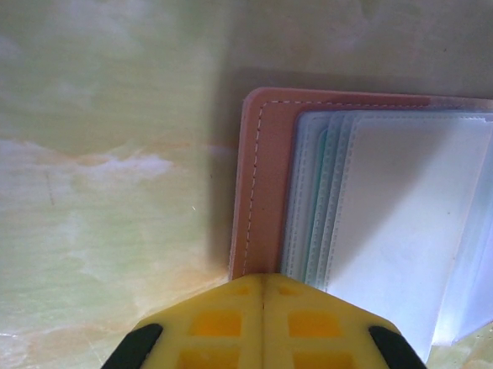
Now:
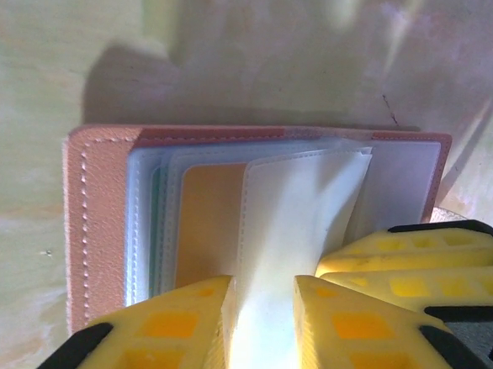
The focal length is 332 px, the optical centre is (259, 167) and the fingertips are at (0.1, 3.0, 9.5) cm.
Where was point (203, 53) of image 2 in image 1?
[388, 6]
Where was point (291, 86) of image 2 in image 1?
[455, 46]
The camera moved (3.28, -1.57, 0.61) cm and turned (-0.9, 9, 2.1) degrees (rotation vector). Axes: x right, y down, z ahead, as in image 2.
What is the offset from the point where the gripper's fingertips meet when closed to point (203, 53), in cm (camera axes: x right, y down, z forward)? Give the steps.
Match in image 1: (388, 6)
Lens distortion: small
Without the rotation = (388, 6) rotated by (0.9, -9, -2.1) degrees = (326, 3)
Shift in x = 326 - 203 = 123 px
Pixels from centre = 326 - 259 = 67 px
Depth = (focal length * move right - pixels from centre * move ahead) / shift = (332 * 3.28 - 67 * 0.61) / 123 = (1088.96 - 40.87) / 123 = 1048.09 / 123 = 8.5 cm
Right of the camera = (x - centre x) * depth / focal length = (203 - 259) * 8.5 / 332 = -1.4 cm
Down from the camera = (y - centre y) * depth / focal length = (53 - 167) * 8.5 / 332 = -2.9 cm
Offset = (right, down, depth) - fingertips = (-1.4, -2.9, 8.5) - (0.1, 3.0, 9.5) = (-1.5, -5.9, -1.0) cm
Would closing now pinch that exact spot? no
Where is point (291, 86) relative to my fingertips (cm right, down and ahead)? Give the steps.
Match in image 1: (455, 46)
Lens distortion: small
Without the rotation = (455, 46) rotated by (0.9, -9, -2.1) degrees = (387, 43)
Shift in x = 387 - 291 = 96 px
Pixels from centre = 387 - 259 = 128 px
Depth = (focal length * move right - pixels from centre * move ahead) / shift = (332 * 3.28 - 128 * 0.61) / 96 = (1088.96 - 78.08) / 96 = 1010.88 / 96 = 10.5 cm
Right of the camera = (x - centre x) * depth / focal length = (291 - 259) * 10.5 / 332 = 1.0 cm
Down from the camera = (y - centre y) * depth / focal length = (86 - 167) * 10.5 / 332 = -2.6 cm
Offset = (right, down, depth) - fingertips = (1.0, -2.6, 10.5) - (0.1, 3.0, 9.5) = (0.9, -5.6, 1.0) cm
Would closing now pinch that exact spot? no
